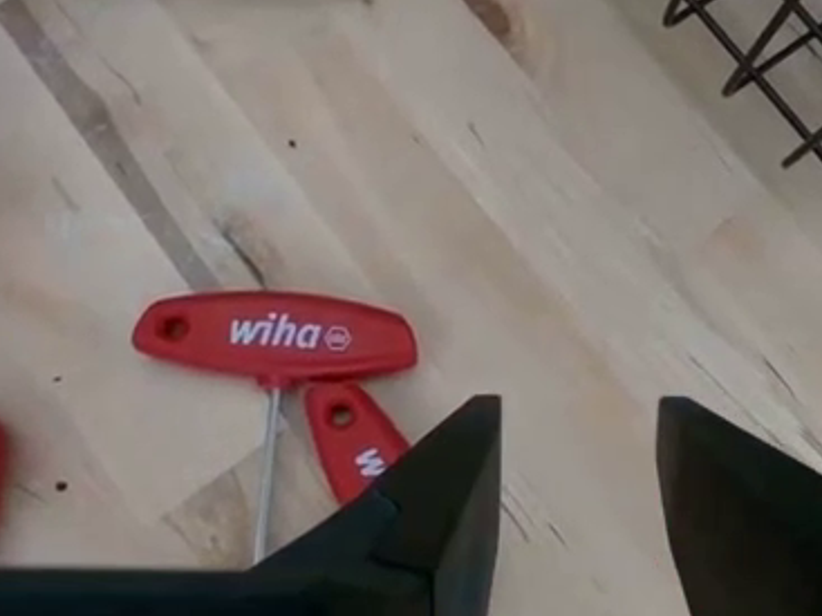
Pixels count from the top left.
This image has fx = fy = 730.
(1) To measure how far the red T-handle driver seen at (274, 337) is from the gripper, holding the tape's zero end at the red T-handle driver seen at (274, 337), which way would the tape run as seen from the camera, right or left?
Solution: right
(2) Would pulling the red T-handle driver seen at (274, 337) to the left bring it closer to the centre of the photo?
Solution: no
